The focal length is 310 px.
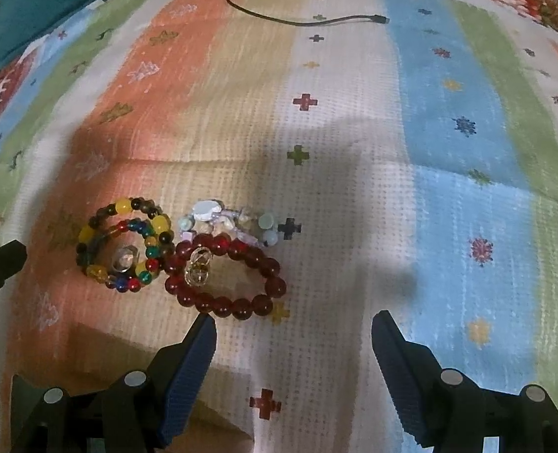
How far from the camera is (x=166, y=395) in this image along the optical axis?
0.066 m

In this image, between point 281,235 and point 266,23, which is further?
point 266,23

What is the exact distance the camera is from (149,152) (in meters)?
0.237

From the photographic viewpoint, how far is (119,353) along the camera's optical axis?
17.4 cm

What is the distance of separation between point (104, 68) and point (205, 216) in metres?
0.275

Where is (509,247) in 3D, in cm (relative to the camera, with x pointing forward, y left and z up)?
(17.8, -17.0, -1.3)

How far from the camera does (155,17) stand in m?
0.337

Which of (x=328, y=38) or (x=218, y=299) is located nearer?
(x=218, y=299)

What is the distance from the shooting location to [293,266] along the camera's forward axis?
0.622ft

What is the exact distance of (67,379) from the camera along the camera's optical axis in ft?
0.525

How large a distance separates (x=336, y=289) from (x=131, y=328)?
0.458ft

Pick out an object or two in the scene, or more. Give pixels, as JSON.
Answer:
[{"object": "red bracelet", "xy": [226, 279]}]

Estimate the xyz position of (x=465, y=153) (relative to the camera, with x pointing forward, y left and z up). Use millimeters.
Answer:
(209, -150, 62)

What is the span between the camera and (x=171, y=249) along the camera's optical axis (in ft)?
0.665

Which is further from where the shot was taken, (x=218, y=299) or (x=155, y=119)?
(x=155, y=119)

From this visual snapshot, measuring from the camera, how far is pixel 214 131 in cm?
23.8

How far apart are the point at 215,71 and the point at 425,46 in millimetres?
230

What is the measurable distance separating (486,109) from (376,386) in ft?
0.870
